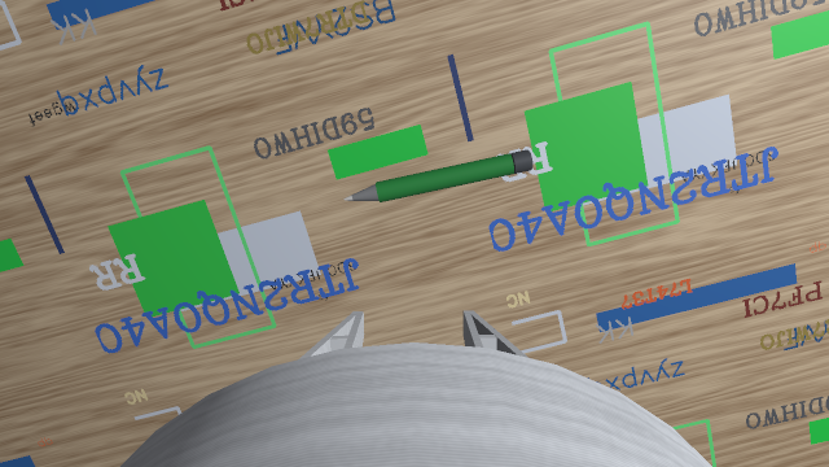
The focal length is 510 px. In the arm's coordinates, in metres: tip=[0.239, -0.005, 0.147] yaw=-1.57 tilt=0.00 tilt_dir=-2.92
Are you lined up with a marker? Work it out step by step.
Marker: at (446, 178)
Spot straight below the gripper: (412, 201)
Error right in the picture ≈ 0.023 m
Error up in the picture ≈ 0.019 m
Picture right, in the arm's axes = (cos(yaw), sin(yaw)) = (cos(-1.57), sin(-1.57)) = (0.001, -1.000)
Picture up, in the arm's axes = (-sin(yaw), cos(yaw)) = (1.000, 0.001)
Move = error right × picture right + error up × picture up = 0.023 × (0.001, -1.000) + 0.019 × (1.000, 0.001) = (0.019, -0.023) m
Goal = tip + move = (0.239, -0.005) + (0.019, -0.023) = (0.258, -0.028) m
Distance to move = √(0.019² + (-0.023)²) = 0.030 m
Lined up (within 0.02 m)? 0.030 ≥ 0.02, so no
